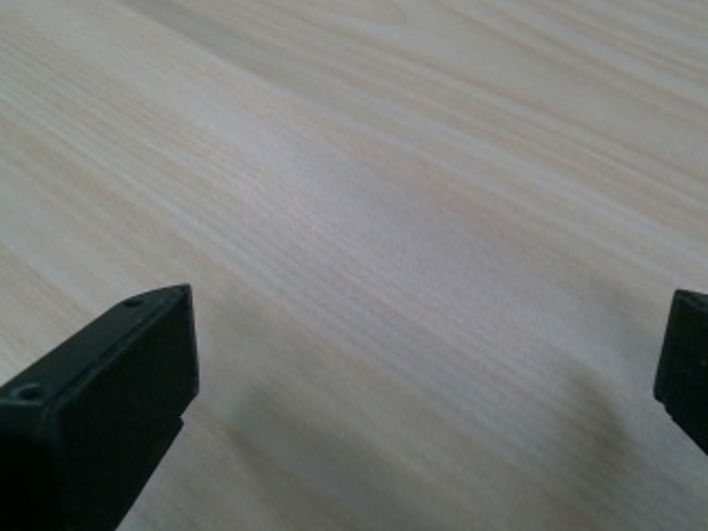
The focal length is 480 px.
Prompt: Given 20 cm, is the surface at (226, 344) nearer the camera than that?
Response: Yes

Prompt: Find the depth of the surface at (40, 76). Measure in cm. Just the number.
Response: 15.3

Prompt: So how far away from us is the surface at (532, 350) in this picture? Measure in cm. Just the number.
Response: 10.9

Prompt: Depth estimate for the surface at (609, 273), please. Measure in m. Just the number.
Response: 0.117

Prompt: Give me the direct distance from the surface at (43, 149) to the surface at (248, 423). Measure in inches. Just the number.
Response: 3.9

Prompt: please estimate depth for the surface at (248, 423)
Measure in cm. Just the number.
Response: 10.5

